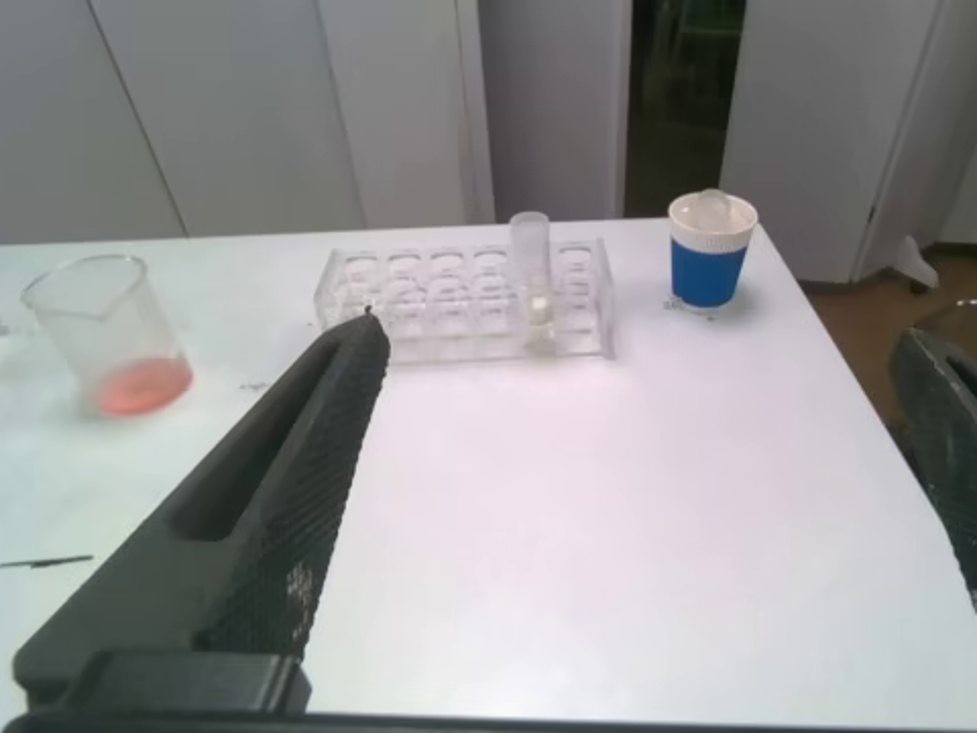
Before the grasp: does the cup at pixel 713,216 fit within a 0.028 meters grip aperture? no
How far back from the lens is the cup at pixel 713,216? Tell me briefly. 0.594 meters.
From end to end, how long is the cup at pixel 713,216? Tell me briefly. Roughly 0.104 meters.
